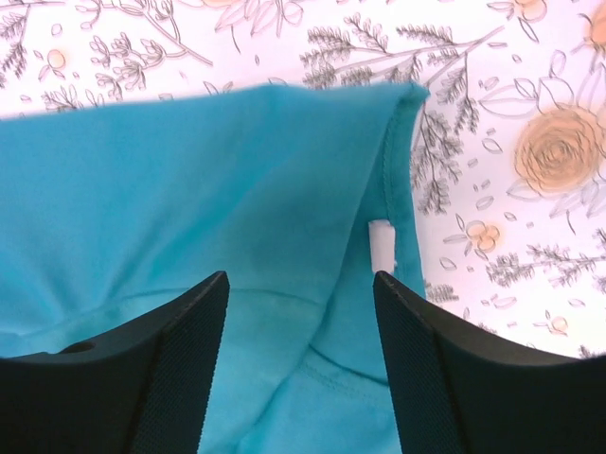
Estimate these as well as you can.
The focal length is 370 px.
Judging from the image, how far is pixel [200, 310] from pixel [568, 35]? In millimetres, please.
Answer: About 190 mm.
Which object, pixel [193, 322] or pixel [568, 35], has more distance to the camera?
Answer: The more distant is pixel [568, 35].
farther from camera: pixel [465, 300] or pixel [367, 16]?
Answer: It's pixel [465, 300].
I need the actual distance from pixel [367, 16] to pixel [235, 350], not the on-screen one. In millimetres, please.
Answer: Somewhere around 181 mm.
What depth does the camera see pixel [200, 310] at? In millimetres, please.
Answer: 111 mm, roughly.
